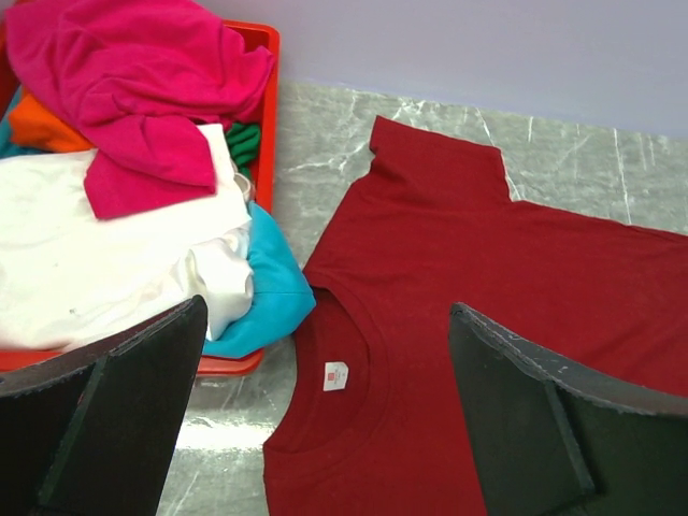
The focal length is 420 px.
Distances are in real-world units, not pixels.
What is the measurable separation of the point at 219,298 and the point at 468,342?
198 mm

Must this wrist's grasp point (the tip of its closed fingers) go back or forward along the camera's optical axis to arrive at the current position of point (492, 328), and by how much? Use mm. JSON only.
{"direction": "back", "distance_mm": 34}

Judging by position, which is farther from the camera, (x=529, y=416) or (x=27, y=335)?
(x=27, y=335)

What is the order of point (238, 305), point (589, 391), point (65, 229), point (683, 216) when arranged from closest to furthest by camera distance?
point (589, 391) → point (238, 305) → point (65, 229) → point (683, 216)

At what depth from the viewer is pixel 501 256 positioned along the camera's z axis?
494mm

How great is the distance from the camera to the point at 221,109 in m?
0.437

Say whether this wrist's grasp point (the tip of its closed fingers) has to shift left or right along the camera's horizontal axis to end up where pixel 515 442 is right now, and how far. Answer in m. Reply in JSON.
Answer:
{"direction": "right", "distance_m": 0.044}

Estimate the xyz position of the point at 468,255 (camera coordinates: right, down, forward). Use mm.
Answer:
(145, -6, 486)

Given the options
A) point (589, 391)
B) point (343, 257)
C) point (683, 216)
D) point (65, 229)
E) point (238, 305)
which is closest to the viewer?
point (589, 391)

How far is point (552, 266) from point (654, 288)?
13.7 cm

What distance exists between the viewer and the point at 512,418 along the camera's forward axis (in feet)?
0.305

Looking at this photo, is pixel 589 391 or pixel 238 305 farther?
pixel 238 305

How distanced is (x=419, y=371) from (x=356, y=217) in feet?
0.606

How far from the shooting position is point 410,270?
46.1 centimetres

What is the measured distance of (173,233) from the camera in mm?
371

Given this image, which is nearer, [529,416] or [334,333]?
[529,416]

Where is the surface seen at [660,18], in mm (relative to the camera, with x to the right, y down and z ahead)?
(408, -310, 536)

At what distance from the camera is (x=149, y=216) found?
0.373 m

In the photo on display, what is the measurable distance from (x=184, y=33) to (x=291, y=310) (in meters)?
0.337

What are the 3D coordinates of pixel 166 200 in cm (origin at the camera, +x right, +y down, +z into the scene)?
(-15.9, -5.4, 37.8)

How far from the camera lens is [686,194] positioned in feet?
2.055

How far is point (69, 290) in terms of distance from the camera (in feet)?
1.088

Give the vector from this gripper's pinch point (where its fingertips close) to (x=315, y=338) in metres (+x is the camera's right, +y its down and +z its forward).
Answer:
(-0.020, 0.056, 0.251)

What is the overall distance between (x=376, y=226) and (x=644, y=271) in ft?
1.141

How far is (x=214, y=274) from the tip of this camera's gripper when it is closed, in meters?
0.155

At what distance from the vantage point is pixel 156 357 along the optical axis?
110 millimetres

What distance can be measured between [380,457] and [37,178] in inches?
15.02
